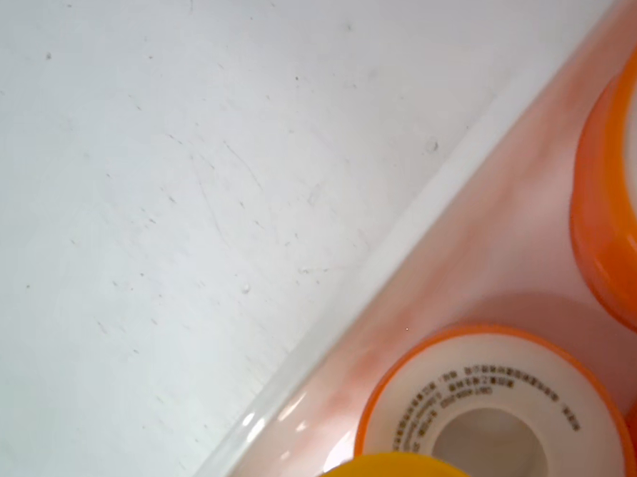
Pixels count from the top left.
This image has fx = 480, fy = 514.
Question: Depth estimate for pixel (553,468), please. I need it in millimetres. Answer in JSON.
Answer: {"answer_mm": 99}

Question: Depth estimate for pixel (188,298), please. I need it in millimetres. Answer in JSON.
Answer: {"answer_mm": 174}

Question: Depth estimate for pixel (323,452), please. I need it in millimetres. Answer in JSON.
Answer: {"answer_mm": 152}

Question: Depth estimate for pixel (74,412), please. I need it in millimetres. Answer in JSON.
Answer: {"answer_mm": 183}

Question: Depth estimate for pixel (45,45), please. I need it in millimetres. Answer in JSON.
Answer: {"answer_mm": 199}

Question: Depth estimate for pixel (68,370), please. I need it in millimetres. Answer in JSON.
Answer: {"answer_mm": 186}

